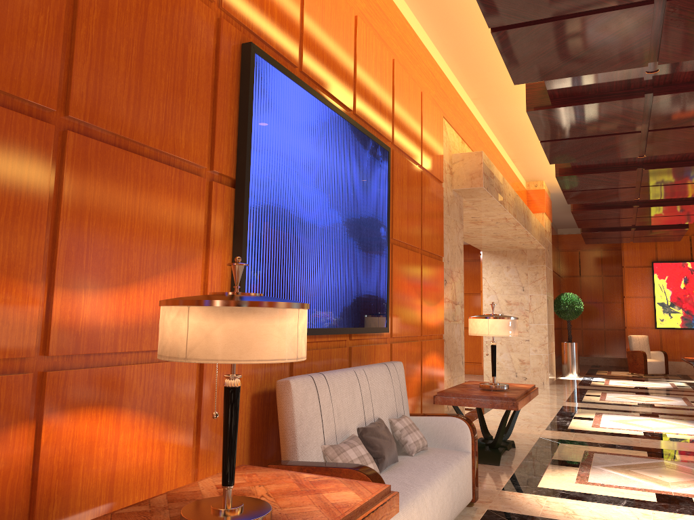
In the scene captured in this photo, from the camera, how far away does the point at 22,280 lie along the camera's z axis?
1847 mm

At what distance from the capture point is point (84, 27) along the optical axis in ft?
6.91

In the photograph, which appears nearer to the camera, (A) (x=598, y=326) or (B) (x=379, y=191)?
(B) (x=379, y=191)

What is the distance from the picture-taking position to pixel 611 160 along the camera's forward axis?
7939 mm

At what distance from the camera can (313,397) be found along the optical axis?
298 centimetres

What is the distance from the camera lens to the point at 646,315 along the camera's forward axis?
1560 cm

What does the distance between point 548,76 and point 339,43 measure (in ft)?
6.50

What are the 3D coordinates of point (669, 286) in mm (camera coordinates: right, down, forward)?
(8295, 1305, 15425)

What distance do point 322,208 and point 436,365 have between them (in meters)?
2.86

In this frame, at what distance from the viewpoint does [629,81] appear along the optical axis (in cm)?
537

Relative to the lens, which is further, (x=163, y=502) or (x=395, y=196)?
(x=395, y=196)

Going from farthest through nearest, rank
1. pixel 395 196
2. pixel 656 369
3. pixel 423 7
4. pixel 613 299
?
pixel 613 299 → pixel 656 369 → pixel 423 7 → pixel 395 196

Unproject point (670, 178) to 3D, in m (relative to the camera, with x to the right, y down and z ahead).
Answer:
(4.56, -0.81, 8.47)

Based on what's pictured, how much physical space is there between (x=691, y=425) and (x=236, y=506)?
7460 mm

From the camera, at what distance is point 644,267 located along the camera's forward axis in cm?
1577

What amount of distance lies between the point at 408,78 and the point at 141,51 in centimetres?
345

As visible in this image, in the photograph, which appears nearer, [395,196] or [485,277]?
[395,196]

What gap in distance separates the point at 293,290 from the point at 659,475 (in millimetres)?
3703

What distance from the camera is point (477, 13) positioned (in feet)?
19.0

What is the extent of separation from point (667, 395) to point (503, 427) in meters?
6.99

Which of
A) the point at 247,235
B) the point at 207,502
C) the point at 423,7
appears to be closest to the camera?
the point at 207,502

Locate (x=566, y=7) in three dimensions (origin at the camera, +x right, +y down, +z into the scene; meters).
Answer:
(1.44, -1.50, 3.94)

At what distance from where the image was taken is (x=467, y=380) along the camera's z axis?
12.7 metres
